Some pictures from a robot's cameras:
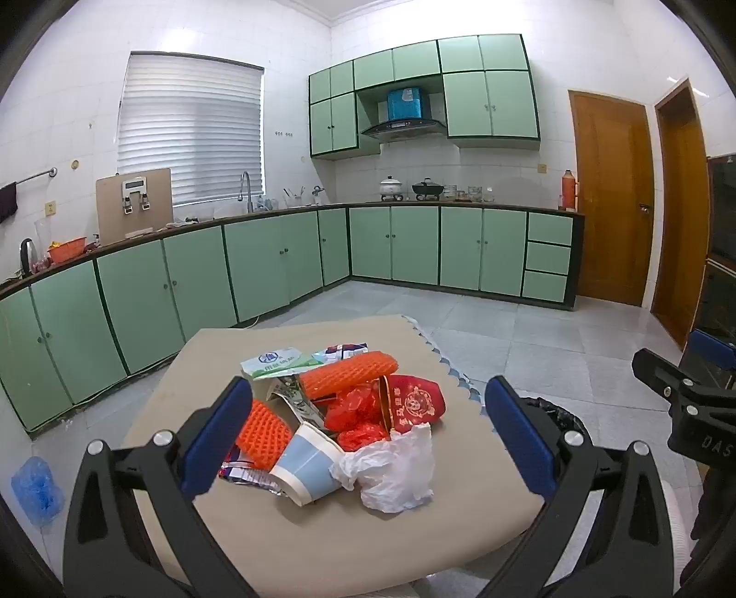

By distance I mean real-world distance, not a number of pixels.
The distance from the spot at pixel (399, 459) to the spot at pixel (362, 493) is 5.1 cm.
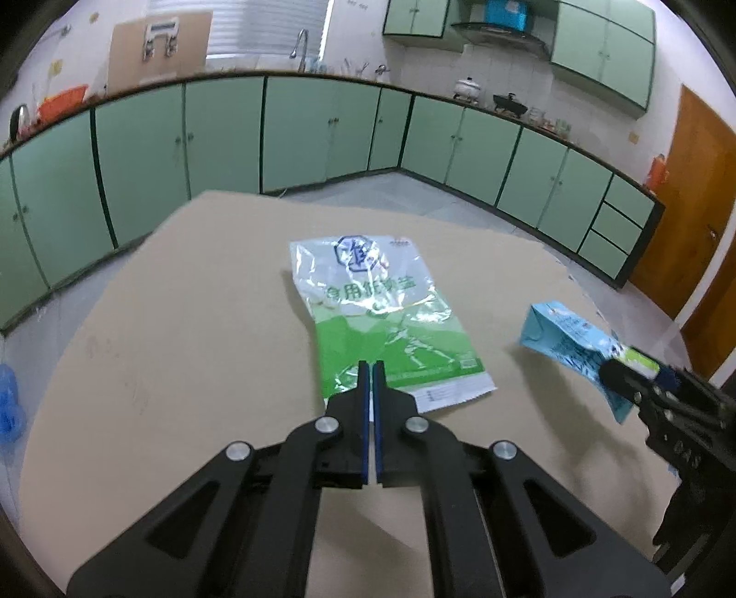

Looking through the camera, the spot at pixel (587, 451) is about 14.3 cm away.
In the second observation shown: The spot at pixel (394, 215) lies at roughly 36.4 cm from the camera.
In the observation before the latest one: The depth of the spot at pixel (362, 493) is 23.3 cm.
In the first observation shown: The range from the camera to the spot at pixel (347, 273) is 282.0 cm.
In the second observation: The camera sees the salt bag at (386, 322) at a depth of 19.4 cm.
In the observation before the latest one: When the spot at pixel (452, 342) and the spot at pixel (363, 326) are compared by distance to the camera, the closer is the spot at pixel (363, 326).
